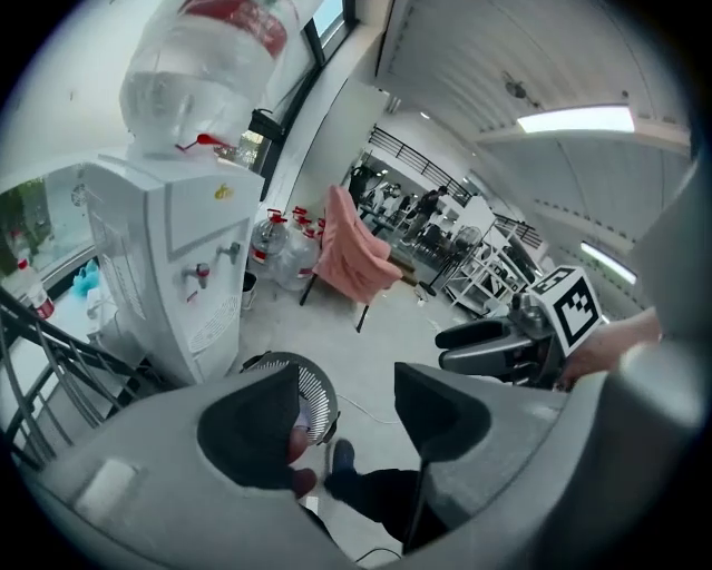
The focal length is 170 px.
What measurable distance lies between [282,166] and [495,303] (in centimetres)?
426.5

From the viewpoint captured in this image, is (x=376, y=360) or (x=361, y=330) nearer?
(x=376, y=360)

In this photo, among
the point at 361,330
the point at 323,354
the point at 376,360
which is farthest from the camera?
the point at 361,330

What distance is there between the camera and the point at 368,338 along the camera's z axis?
130.6 cm

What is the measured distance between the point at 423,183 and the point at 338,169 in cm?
479.2

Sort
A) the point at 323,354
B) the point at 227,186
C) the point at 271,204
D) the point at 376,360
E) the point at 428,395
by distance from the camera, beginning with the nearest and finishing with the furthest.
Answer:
the point at 428,395 < the point at 227,186 < the point at 323,354 < the point at 376,360 < the point at 271,204

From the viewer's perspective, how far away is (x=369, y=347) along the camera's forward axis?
1.23m

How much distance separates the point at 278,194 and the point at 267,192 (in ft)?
0.38

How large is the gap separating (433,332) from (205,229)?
7.145 feet

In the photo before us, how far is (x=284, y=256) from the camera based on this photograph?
3.736 feet

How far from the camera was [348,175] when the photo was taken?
4.882 feet

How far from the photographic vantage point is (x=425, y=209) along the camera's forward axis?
4357mm

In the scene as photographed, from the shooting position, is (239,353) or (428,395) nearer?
(428,395)

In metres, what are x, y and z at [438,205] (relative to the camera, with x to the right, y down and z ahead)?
(2.383, -2.287, 4.300)

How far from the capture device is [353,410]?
79.4 centimetres

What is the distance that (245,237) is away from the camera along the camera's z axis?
15.35 inches

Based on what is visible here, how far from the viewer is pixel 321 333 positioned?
1.12 metres

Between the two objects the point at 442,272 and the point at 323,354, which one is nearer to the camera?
the point at 323,354

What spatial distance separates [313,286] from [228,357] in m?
0.97

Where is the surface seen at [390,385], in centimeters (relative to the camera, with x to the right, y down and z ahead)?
(23.7, 68.7, 103.7)

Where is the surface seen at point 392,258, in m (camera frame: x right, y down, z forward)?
(0.653, -0.465, 2.925)

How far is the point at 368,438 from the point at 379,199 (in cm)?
547.2

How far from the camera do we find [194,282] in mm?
272
